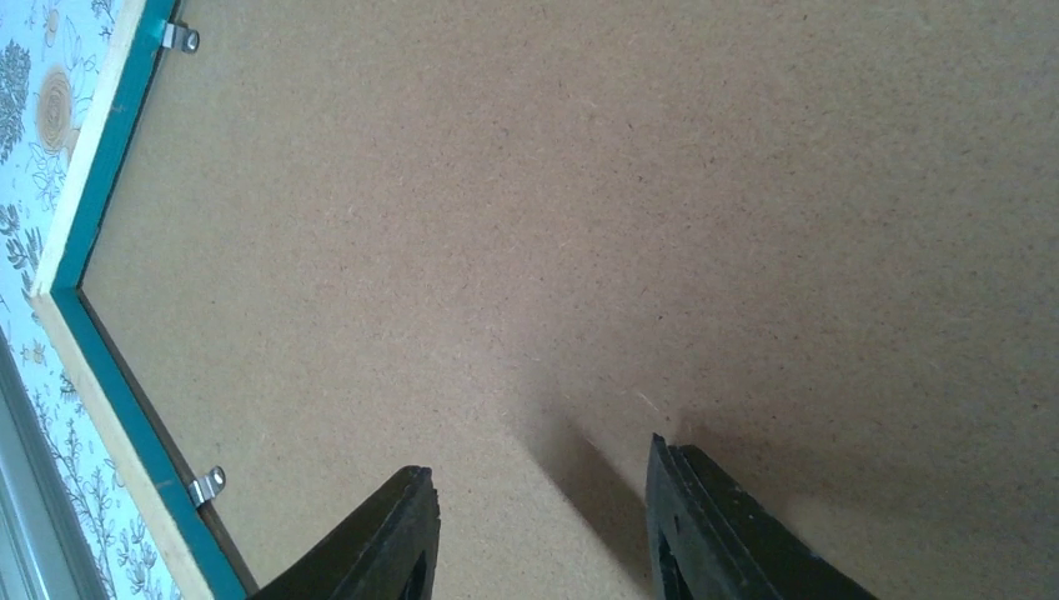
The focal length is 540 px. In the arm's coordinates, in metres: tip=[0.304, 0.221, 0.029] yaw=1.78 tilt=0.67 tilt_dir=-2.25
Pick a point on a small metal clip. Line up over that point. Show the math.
Small metal clip: at (207, 486)
Spot straight below the gripper: (581, 473)
Gap right in the image ~ -0.140 m
Gap up in the image ~ -0.021 m
Image right, in the arm's axes = (cos(yaw), sin(yaw)) = (cos(1.78), sin(1.78)) = (-0.208, 0.978)
Image up, in the arm's axes = (-sin(yaw), cos(yaw)) = (-0.978, -0.208)
Move = gap right * image right + gap up * image up = -0.140 * (-0.208, 0.978) + (-0.021) * (-0.978, -0.208) = (0.050, -0.133) m
Goal = tip + move = (0.304, 0.221) + (0.050, -0.133) = (0.354, 0.088) m
Distance to move = sqrt(0.050**2 + (-0.133)**2) = 0.142 m
Lined up already (within 0.02 m)? 0.142 >= 0.02, so no
